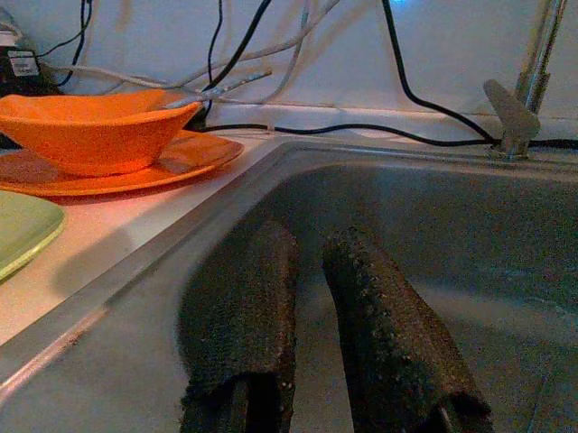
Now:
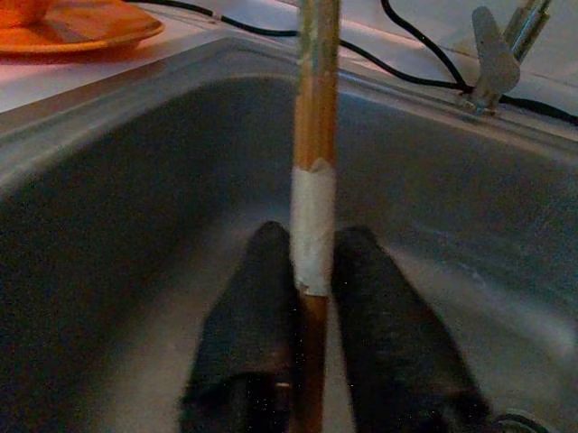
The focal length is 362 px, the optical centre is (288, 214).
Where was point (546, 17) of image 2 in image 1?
[547, 75]
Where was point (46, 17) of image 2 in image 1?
[160, 157]
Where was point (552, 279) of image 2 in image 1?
out of view
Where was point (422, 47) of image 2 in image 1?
[445, 117]
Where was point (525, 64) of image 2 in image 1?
[543, 112]
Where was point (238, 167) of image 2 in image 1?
[314, 243]
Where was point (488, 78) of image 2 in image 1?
[511, 129]
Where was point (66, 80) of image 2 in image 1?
[190, 198]
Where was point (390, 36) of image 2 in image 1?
[415, 114]
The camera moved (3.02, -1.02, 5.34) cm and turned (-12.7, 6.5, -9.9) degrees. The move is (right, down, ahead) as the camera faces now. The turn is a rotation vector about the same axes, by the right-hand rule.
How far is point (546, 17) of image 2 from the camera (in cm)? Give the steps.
In image 1: (547, 75)
Lens distortion: small
With the camera's turn undone = (547, 75) rotated by (12.7, -6.5, 9.9) degrees = (538, 36)
Parallax in y = 36 − 17 = 19 px
Pixels from centre = 36 − 214 = -178 px
Depth = (focal length × move down − pixels from centre × move ahead) / parallax = (362 × (-1.02) − (-178) × 5.34) / 19 = (-369.24 − (-950.52)) / 19 = 581.28 / 19 = 30.6 cm
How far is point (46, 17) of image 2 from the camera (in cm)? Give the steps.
In image 1: (160, 157)
Lens distortion: small
With the camera's turn undone = (160, 157) rotated by (12.7, -6.5, 9.9) degrees = (121, 37)
Parallax in x = 121 − 46 = 75 px
Pixels from centre = 121 − 288 = -167 px
Depth = (focal length × move right − pixels from centre × move ahead) / parallax = (362 × 3.02 − (-167) × 5.34) / 75 = (1093.24 − (-891.78)) / 75 = 1985.02 / 75 = 26.5 cm
